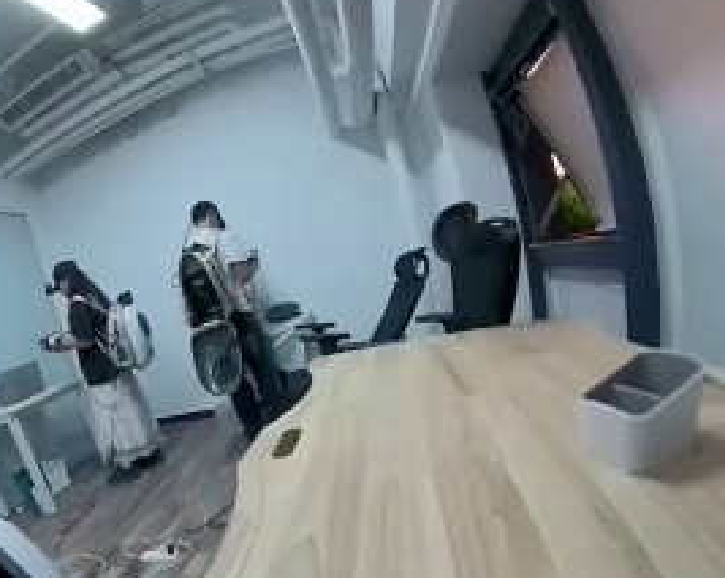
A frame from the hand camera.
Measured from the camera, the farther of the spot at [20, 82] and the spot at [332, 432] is the spot at [20, 82].
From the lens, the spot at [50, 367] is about 9 feet away.
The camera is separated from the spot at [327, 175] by 11 feet.
